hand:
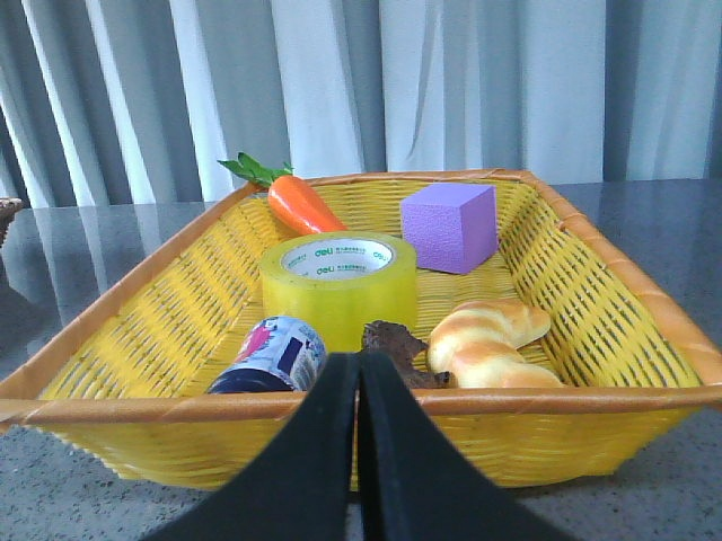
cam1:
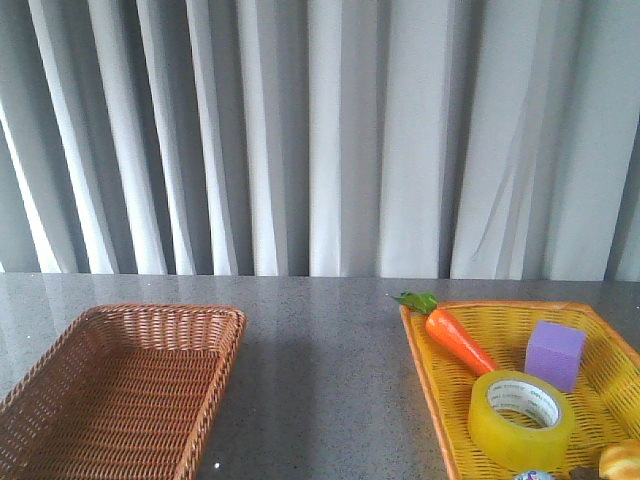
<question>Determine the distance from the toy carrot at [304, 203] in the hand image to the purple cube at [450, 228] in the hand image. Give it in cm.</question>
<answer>roughly 14.2 cm</answer>
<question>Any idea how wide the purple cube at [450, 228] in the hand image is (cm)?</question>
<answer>Around 8.5 cm across.</answer>
